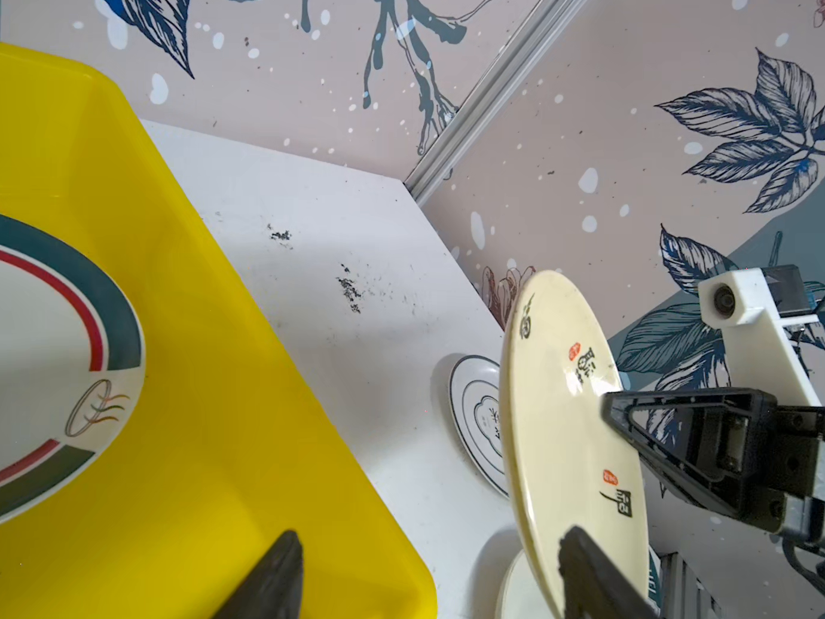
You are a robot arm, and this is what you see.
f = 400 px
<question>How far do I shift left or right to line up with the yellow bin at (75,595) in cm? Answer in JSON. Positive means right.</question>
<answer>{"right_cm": -16.2}</answer>
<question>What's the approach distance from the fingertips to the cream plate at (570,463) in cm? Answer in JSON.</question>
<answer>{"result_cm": 8.8}</answer>
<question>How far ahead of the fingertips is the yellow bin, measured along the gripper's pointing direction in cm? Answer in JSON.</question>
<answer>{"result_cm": 5.3}</answer>
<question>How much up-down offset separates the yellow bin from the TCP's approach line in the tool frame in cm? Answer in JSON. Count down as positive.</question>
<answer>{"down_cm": 10.3}</answer>
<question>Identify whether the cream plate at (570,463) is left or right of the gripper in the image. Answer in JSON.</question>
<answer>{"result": "right"}</answer>
